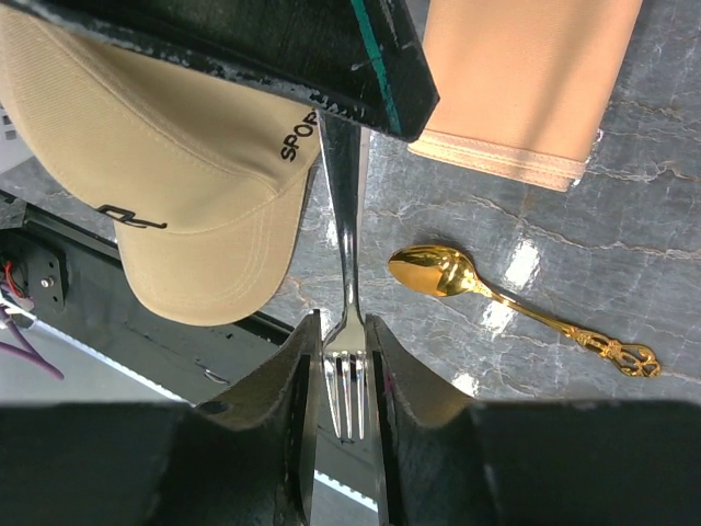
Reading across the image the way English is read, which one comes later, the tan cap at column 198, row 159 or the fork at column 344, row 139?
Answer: The fork
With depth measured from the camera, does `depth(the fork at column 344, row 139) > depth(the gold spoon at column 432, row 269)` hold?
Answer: No
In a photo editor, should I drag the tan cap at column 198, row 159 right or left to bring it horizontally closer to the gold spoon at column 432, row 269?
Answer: Right
